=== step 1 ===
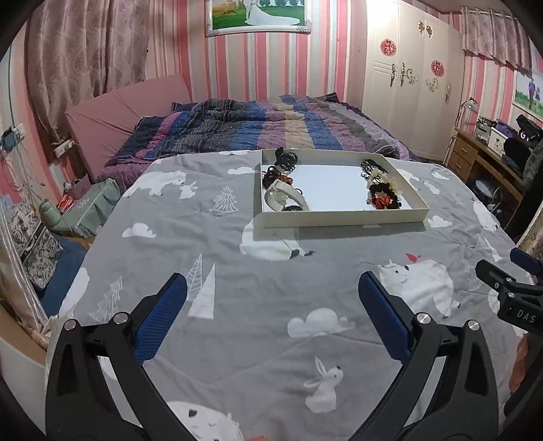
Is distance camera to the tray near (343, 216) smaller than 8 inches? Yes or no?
No
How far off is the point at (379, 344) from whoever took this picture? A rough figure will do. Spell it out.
Seven inches
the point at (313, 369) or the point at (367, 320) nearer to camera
The point at (313, 369)
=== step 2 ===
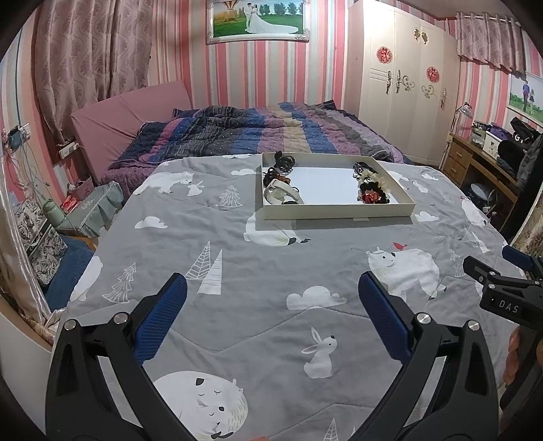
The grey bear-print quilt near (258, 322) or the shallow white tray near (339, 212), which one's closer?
The grey bear-print quilt
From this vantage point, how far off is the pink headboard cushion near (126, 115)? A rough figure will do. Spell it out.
Fifty-two inches
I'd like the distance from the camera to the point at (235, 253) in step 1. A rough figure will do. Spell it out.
Twelve inches
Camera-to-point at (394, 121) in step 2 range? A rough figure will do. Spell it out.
Eighty-three inches
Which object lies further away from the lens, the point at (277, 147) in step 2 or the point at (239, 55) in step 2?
The point at (239, 55) in step 2
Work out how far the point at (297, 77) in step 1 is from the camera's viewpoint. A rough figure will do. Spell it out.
Ninety-two inches
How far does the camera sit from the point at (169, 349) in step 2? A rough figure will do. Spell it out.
Eight inches
